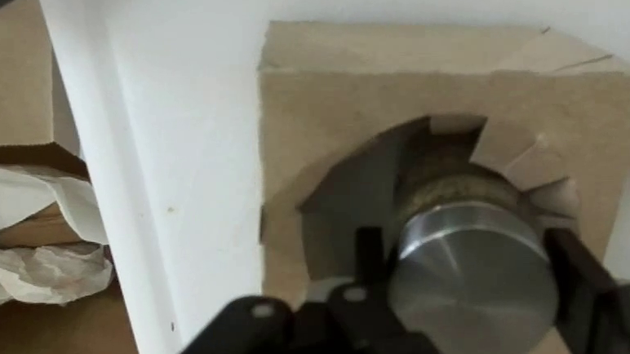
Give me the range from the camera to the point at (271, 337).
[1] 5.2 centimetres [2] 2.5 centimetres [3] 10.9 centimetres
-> 3
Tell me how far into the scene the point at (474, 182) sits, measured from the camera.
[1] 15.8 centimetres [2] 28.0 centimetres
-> 1
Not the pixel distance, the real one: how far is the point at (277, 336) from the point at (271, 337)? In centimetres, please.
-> 0.2 centimetres
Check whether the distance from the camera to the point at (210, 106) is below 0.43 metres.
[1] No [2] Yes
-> 2
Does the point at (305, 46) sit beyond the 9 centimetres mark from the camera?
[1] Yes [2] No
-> 1
